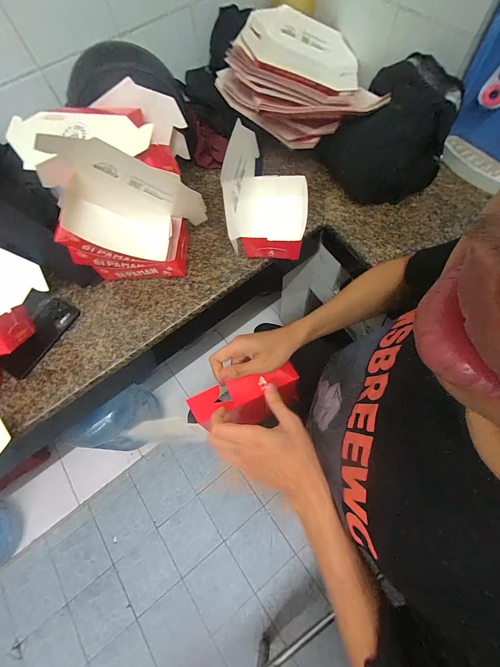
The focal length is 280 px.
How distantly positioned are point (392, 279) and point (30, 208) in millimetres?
740

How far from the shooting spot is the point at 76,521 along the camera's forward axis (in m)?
1.165

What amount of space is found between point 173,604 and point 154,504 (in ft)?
1.145

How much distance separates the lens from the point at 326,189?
0.666 meters

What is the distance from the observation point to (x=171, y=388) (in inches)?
51.68

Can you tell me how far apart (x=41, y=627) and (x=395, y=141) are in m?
1.921

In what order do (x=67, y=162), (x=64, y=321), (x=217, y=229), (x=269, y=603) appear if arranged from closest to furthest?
(x=67, y=162), (x=64, y=321), (x=217, y=229), (x=269, y=603)

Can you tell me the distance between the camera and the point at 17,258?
524mm

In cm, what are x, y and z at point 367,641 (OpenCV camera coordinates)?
(11.9, 31.3, 28.3)

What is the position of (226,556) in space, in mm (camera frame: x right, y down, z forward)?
(-93, 876, 1094)

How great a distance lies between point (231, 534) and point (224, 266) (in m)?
1.065

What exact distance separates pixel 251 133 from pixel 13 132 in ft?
1.485

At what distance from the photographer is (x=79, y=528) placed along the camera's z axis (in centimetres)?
116.2

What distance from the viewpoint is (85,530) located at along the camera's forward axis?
3.811ft

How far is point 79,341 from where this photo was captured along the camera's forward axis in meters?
0.561

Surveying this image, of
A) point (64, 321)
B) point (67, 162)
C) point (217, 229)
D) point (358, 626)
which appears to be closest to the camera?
point (358, 626)

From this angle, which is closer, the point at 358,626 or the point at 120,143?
the point at 358,626

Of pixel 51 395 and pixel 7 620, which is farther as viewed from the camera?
pixel 7 620

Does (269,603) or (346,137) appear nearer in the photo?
(346,137)

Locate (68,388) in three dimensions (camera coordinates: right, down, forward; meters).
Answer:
(-0.338, 0.102, 0.521)

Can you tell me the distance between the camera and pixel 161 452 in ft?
4.135

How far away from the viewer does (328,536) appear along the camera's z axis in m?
0.301

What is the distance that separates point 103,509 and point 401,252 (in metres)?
1.434
